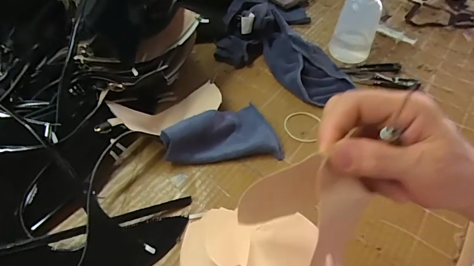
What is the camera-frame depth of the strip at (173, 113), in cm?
46.7
